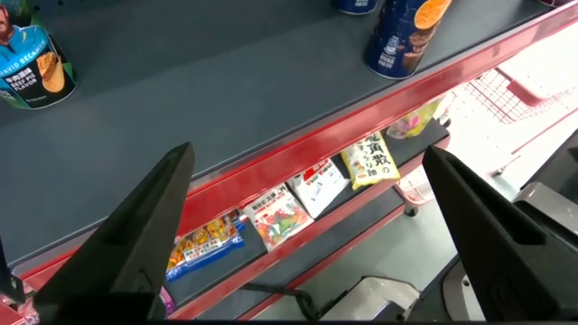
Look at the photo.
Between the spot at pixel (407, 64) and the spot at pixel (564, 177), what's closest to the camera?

In the depth comparison of the spot at pixel (407, 64) and the spot at pixel (564, 177), the closer one is the spot at pixel (407, 64).

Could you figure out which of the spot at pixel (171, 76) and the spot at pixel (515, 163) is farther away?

In terms of distance to the camera, between the spot at pixel (171, 76) and the spot at pixel (515, 163) the larger belongs to the spot at pixel (515, 163).

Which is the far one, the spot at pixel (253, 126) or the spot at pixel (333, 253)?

From the camera's viewpoint, the farther of the spot at pixel (253, 126) and the spot at pixel (333, 253) is the spot at pixel (333, 253).

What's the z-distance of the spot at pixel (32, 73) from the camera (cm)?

The spot at pixel (32, 73) sits 25.7 cm from the camera.

